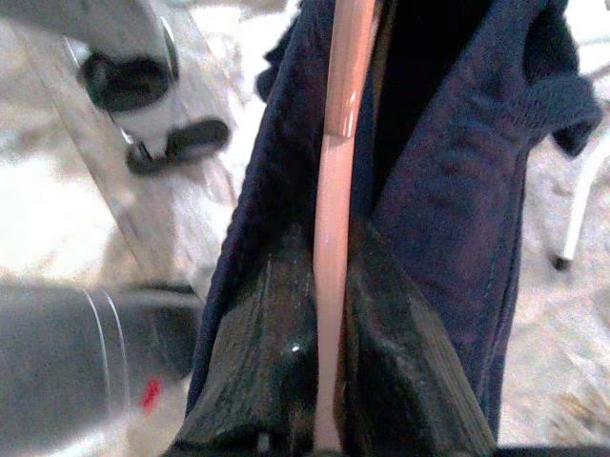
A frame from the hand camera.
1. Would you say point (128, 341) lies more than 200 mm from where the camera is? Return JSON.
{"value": true}
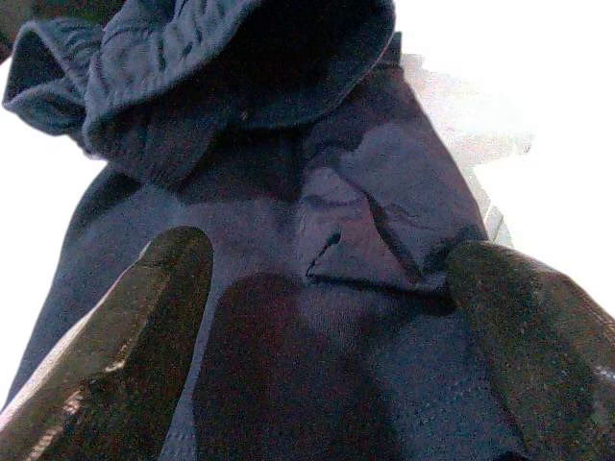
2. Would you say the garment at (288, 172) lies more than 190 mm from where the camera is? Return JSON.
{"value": false}
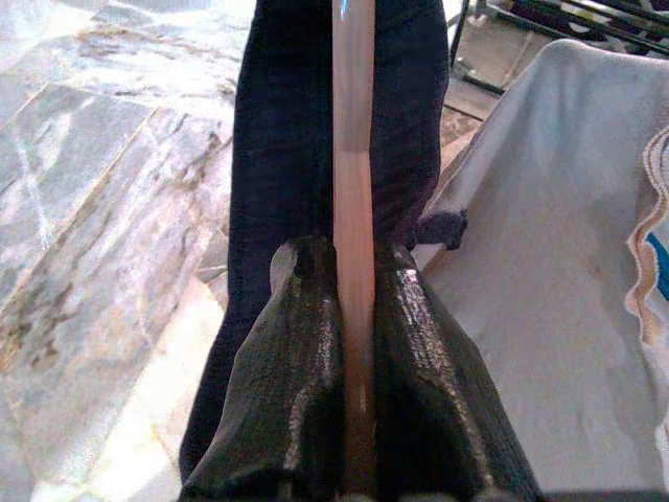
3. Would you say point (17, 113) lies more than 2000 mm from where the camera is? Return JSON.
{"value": false}
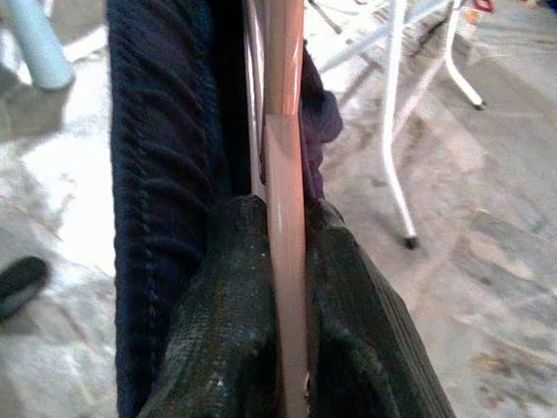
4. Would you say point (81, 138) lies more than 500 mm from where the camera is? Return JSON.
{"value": true}
